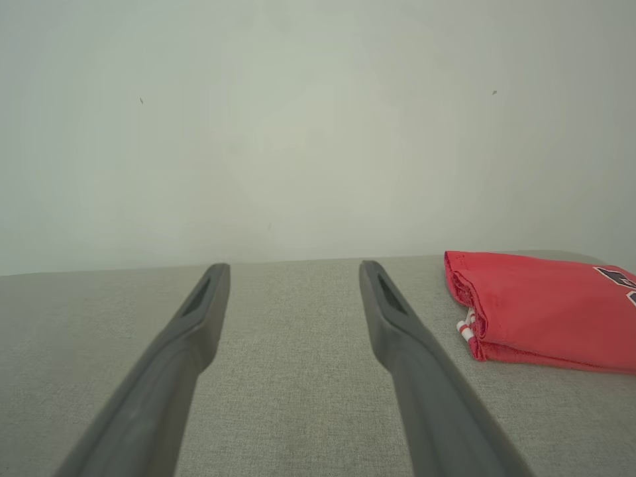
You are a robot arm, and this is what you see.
Input: need distance the point at (50, 285) to the point at (544, 57)
Report lengths in inches.
Output: 31.7
Input: Can you measure the point at (105, 334) to the point at (524, 282)? Report lengths in inches.
Output: 17.0
Input: What's the length of the vector from the point at (189, 332) to the point at (214, 176)? Report lengths in inches.
Output: 21.7
Input: The point at (524, 282) or the point at (303, 103), which one's closer?
Output: point at (524, 282)
Input: How far from the camera would you say the point at (214, 176) is? Report lengths in inches.
Output: 23.2
Input: what depth is the point at (189, 332) at
Report lengths in inches.
Output: 3.1
Input: Estimate the camera's range to the point at (544, 57). Report lengths in inches.
Output: 19.1
